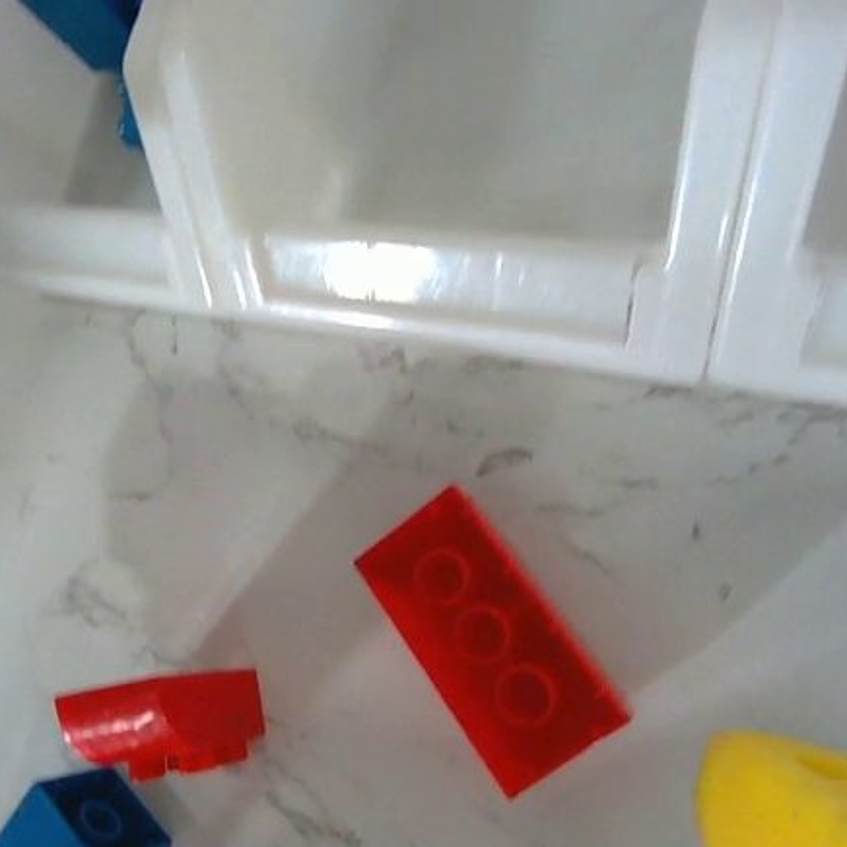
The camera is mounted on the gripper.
After mirroring the image horizontally, which of the two has the smaller x coordinate, the long red lego at pixel (x=492, y=643) or the red sloped lego at pixel (x=164, y=717)? The long red lego
Suppose an object were set at the exact midpoint of the red sloped lego at pixel (x=164, y=717) and the long red lego at pixel (x=492, y=643). Would it show up left of the red sloped lego at pixel (x=164, y=717) in the image? No
